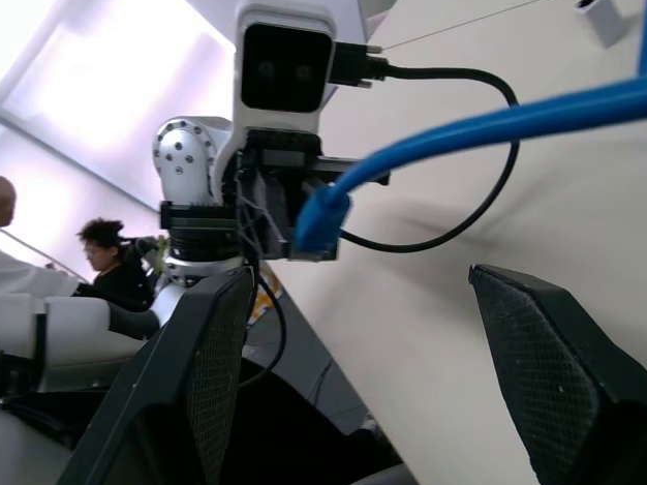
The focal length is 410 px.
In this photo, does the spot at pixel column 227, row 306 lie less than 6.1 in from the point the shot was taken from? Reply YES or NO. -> YES
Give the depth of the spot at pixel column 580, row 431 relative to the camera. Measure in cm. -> 6.1 cm
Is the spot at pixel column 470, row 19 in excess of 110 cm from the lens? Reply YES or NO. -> NO
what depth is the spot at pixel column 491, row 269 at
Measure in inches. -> 3.8 in
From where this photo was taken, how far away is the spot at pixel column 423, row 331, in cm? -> 30.1 cm
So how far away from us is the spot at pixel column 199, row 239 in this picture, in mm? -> 311 mm
